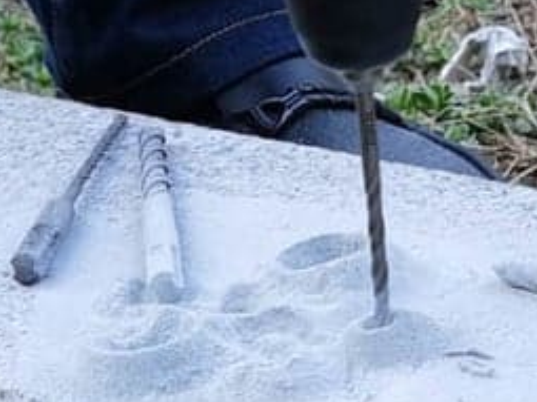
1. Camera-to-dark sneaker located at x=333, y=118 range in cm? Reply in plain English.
From the lens, the dark sneaker located at x=333, y=118 is about 102.3 cm away.
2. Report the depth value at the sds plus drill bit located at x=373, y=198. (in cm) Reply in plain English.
From the viewpoint of this photo, the sds plus drill bit located at x=373, y=198 is 79.1 cm away.
